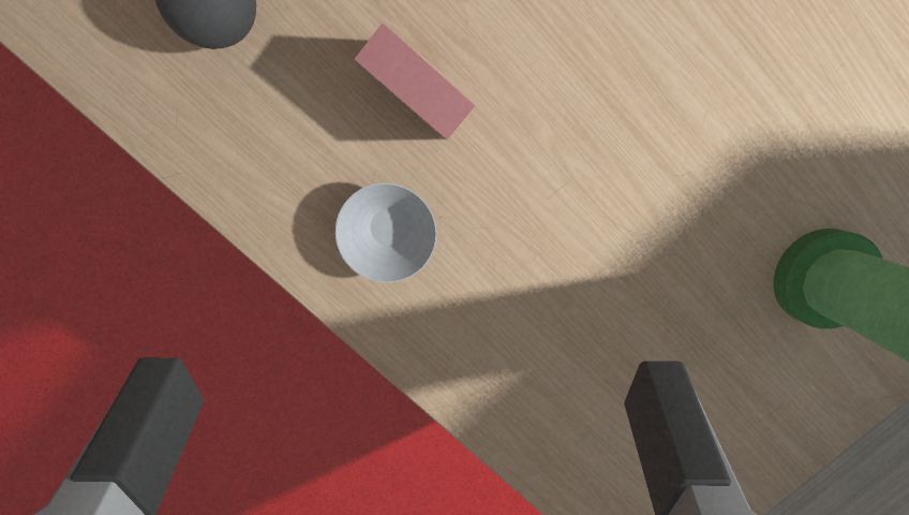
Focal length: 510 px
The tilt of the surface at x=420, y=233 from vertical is 39°.
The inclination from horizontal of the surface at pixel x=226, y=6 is 48°.
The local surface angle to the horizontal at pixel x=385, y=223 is 0°.
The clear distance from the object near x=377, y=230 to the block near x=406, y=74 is 0.048 meters.
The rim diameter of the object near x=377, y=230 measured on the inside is 0.080 meters.
